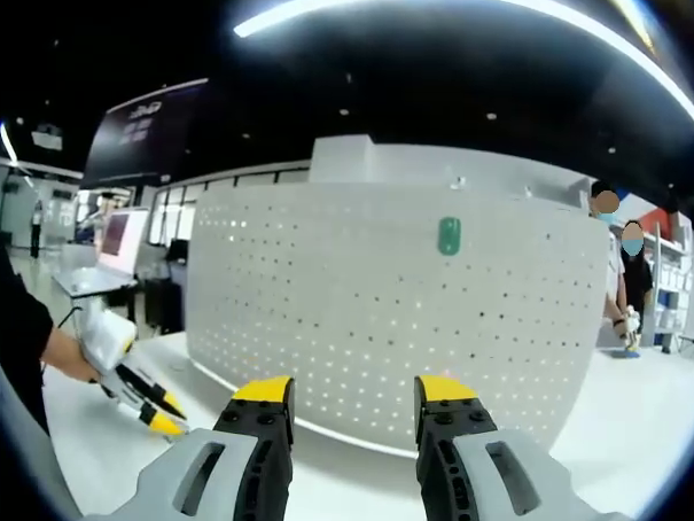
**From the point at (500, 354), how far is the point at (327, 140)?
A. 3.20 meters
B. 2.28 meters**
A

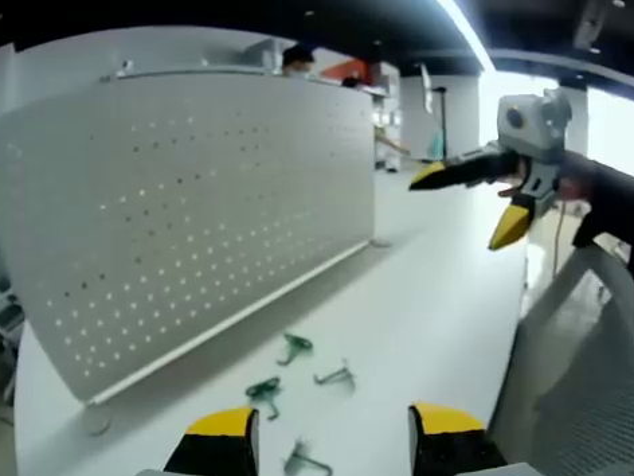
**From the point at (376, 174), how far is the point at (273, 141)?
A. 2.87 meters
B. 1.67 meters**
B

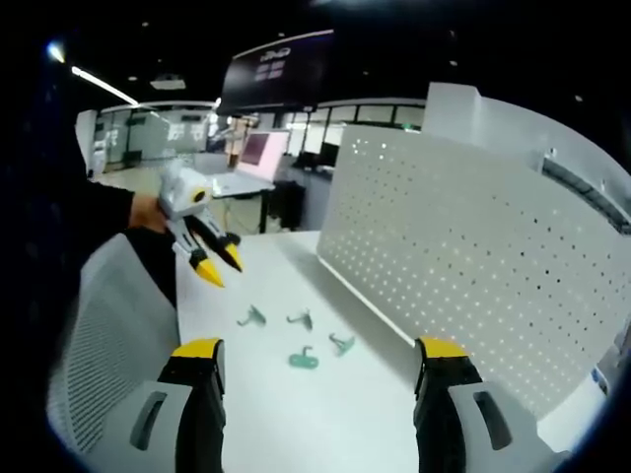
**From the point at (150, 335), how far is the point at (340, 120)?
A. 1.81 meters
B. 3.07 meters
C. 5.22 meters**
C

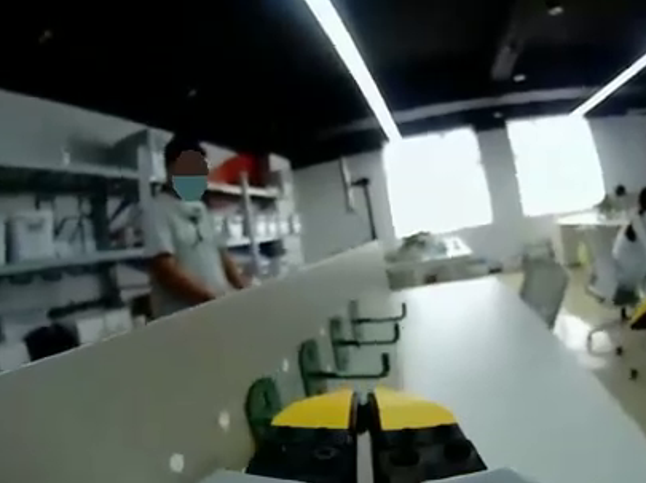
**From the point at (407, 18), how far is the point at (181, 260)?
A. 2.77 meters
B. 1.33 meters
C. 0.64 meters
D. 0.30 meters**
A

